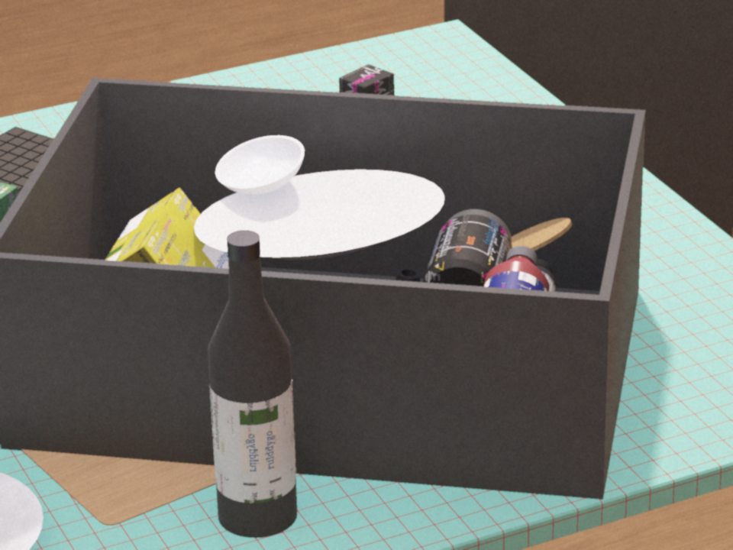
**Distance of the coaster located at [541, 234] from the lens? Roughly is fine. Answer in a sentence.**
It's roughly 9 ft from the lens.

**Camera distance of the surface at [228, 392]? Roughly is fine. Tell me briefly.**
8 ft.

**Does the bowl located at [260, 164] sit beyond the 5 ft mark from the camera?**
yes

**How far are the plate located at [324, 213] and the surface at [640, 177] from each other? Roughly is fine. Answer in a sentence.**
I get 1 ft.

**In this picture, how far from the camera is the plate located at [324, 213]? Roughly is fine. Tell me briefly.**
Approximately 9 ft.

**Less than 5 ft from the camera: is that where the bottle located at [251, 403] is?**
no

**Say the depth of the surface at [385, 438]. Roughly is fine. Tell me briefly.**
Roughly 8 ft from the viewpoint.

